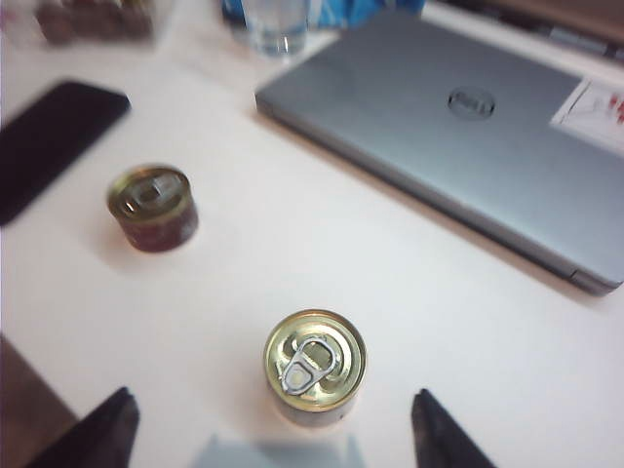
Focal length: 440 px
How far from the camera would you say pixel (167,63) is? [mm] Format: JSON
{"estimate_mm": 463}
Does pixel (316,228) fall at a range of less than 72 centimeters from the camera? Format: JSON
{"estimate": true}
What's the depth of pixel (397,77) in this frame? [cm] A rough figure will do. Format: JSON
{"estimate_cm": 42}
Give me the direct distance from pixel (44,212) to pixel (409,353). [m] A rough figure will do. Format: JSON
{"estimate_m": 0.29}
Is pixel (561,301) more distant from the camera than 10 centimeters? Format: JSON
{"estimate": true}
